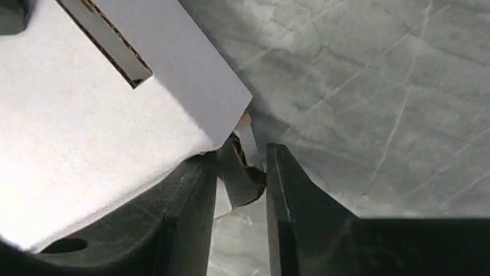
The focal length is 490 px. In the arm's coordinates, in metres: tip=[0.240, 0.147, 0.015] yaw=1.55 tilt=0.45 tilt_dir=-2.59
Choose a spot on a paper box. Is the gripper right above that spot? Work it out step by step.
Paper box: pixel (8, 132)
Going straight down, the gripper lands at: (240, 152)
Offset right in the image ≈ -0.061 m
Offset up in the image ≈ 0.012 m
Image right, in the arm's axes = (cos(yaw), sin(yaw)) = (cos(1.55), sin(1.55)) = (0.021, 1.000)
Image up, in the arm's axes = (-sin(yaw), cos(yaw)) = (-1.000, 0.021)
Move = offset right × image right + offset up × image up = -0.061 × (0.021, 1.000) + 0.012 × (-1.000, 0.021) = (-0.013, -0.061) m
Target = tip + move = (0.240, 0.147) + (-0.013, -0.061) = (0.227, 0.086) m
Length of the move = √((-0.013)² + (-0.061)²) = 0.062 m
Lined up (within 0.02 m)? 0.062 ≥ 0.02, so no
